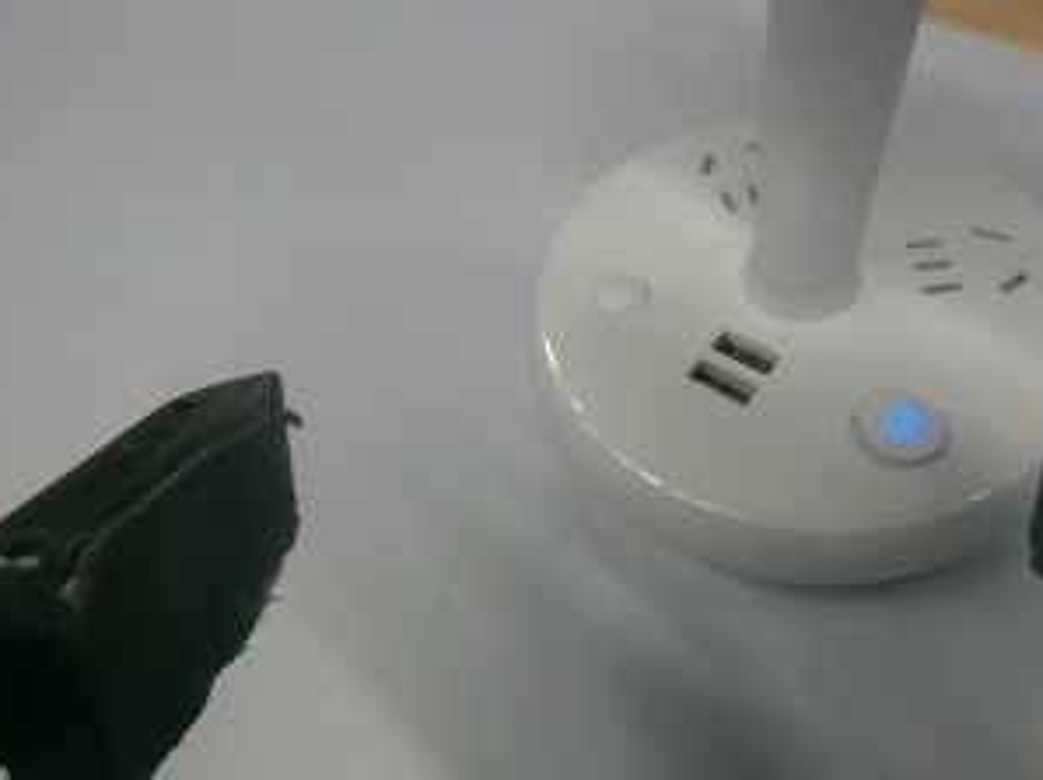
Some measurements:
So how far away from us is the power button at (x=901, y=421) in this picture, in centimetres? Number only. 13.9
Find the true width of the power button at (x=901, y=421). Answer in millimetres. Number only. 16
